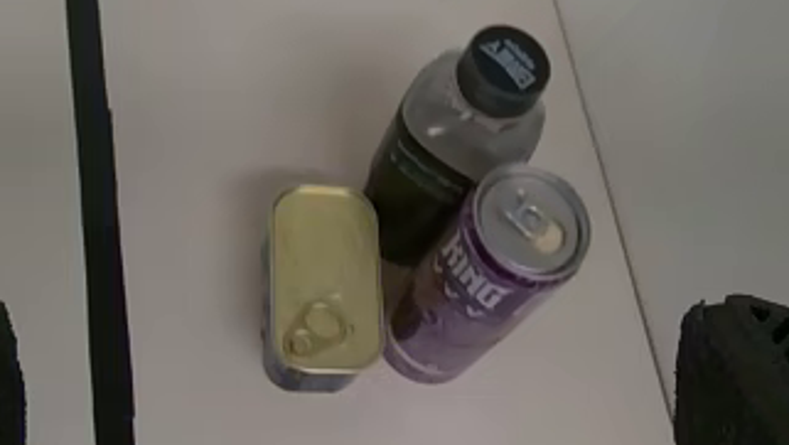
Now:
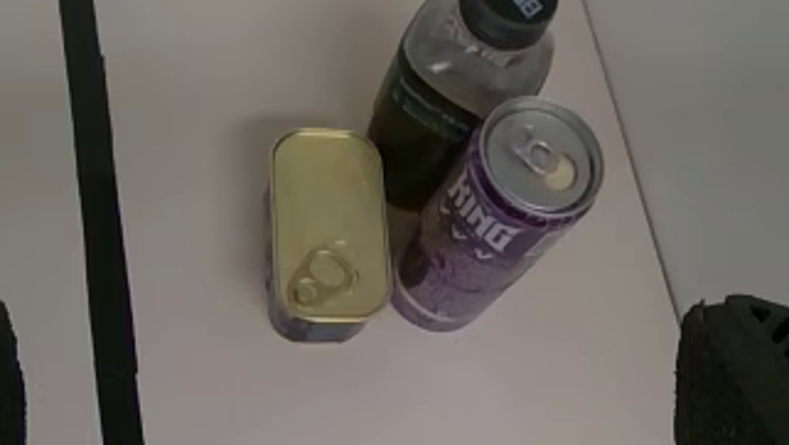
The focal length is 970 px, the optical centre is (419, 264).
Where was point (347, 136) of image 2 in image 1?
[345, 193]
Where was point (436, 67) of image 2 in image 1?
[432, 131]
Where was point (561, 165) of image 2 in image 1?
[551, 230]
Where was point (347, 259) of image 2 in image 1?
[342, 312]
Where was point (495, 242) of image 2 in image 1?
[485, 300]
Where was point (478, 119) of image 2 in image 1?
[471, 182]
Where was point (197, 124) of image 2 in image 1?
[199, 176]
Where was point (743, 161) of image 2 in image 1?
[724, 226]
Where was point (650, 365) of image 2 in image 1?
[631, 421]
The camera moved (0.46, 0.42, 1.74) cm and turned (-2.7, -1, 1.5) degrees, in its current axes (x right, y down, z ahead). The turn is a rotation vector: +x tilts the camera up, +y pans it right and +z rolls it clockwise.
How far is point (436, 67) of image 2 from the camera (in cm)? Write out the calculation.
Match in image 1: (432, 131)
Lens distortion: small
With the camera's turn undone = (432, 131) rotated by (2.7, 1, -1.5) degrees = (445, 84)
Shift in y = 84 - 67 = 17 px
Pixels from centre = 84 - 264 = -180 px
Depth = (focal length * move down - pixels from centre * move ahead) / shift = (970 * 0.42 - (-180) * 1.74) / 17 = (407.4 - (-313.2)) / 17 = 720.6 / 17 = 42.4 cm
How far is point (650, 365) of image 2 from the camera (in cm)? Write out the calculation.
Match in image 1: (631, 421)
Lens distortion: small
With the camera's turn undone = (631, 421) rotated by (2.7, 1, -1.5) degrees = (651, 369)
Shift in y = 369 - 365 = 4 px, too small to triangulate
Depth by eye ≈ 54.4 cm
